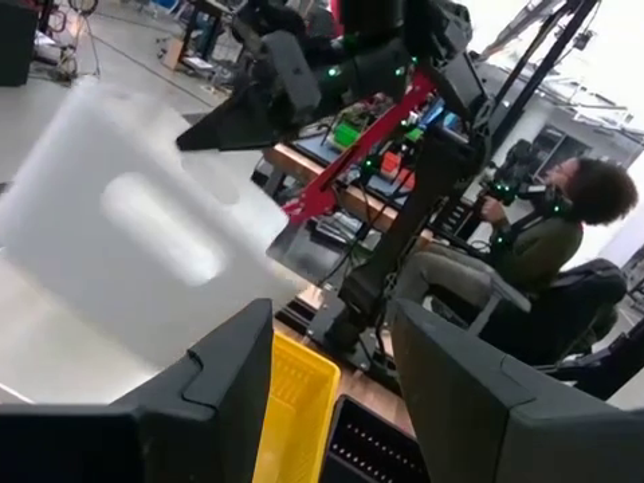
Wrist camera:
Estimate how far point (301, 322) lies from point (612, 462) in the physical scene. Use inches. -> approx 30 inches
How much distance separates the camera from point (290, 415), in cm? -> I'd estimate 40 centimetres.
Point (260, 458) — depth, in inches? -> Maybe 14 inches.
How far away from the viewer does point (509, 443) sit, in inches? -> Looks like 2 inches.
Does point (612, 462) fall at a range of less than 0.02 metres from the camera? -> no
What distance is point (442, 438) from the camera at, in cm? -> It's roughly 8 centimetres from the lens.
